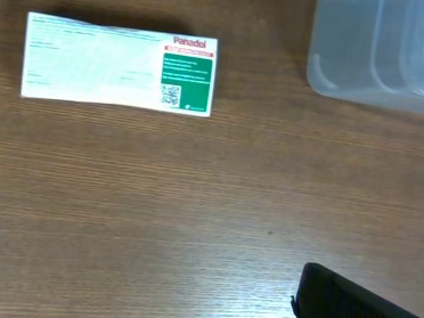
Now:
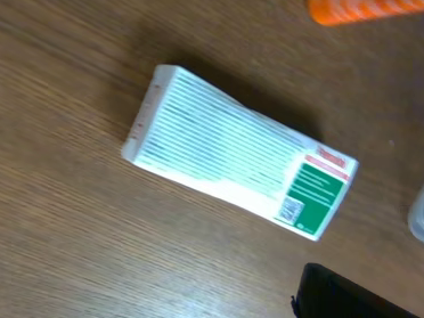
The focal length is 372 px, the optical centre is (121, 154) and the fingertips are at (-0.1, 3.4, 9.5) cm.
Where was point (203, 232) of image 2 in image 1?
[122, 145]
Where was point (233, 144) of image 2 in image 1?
[96, 55]
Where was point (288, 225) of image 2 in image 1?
[176, 108]
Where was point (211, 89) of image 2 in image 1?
[62, 20]
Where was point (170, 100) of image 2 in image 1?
[32, 38]
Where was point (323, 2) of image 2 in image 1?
out of view
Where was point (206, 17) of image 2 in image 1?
out of view
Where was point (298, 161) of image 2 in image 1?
[159, 53]
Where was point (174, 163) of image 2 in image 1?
[54, 84]
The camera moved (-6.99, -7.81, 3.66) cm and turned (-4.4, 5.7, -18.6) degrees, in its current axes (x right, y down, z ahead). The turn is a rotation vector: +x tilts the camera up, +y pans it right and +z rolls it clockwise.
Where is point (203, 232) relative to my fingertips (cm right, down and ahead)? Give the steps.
Match in image 1: (122, 145)
Lens distortion: small
With the camera's turn undone = (122, 145) rotated by (4.4, -5.7, 18.6) degrees = (93, 111)
Parallax in y = 111 - 232 = -121 px
Pixels from centre = 111 - 154 = -43 px
Depth = (focal length · move down - pixels from centre · move ahead) / parallax = (372 · (-7.81) - (-43) · 3.66) / (-121) = (-2905.32 - (-157.38)) / (-121) = -2747.94 / (-121) = 22.7 cm
Right of the camera = (x - centre x) · depth / focal length = (203 - 121) · 22.7 / 372 = 5.0 cm
Down from the camera = (y - centre y) · depth / focal length = (232 - 154) · 22.7 / 372 = 4.8 cm
From the fingertips = (right, down, depth) - fingertips = (5.0, 4.8, 22.7) - (-0.1, 3.4, 9.5) = (5.1, 1.4, 13.2) cm
Is that point where the fingertips would close? no
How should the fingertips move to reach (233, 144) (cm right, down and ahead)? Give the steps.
Match in image 1: (96, 55)
Lens distortion: small
With the camera's turn undone = (96, 55) rotated by (4.4, -5.7, 18.6) degrees = (97, 14)
Parallax in x = 97 - 233 = -136 px
Pixels from centre = 97 - 121 = -24 px
Depth = (focal length · move right - pixels from centre · move ahead) / parallax = (372 · (-6.99) - (-24) · 3.66) / (-136) = (-2600.28 - (-87.84)) / (-136) = -2512.44 / (-136) = 18.5 cm
Right of the camera = (x - centre x) · depth / focal length = (233 - 121) · 18.5 / 372 = 5.6 cm
Down from the camera = (y - centre y) · depth / focal length = (144 - 154) · 18.5 / 372 = -0.5 cm
From the fingertips = (right, down, depth) - fingertips = (5.6, -0.5, 18.5) - (-0.1, 3.4, 9.5) = (5.7, -3.9, 9.0) cm
Is that point where the fingertips would close? no
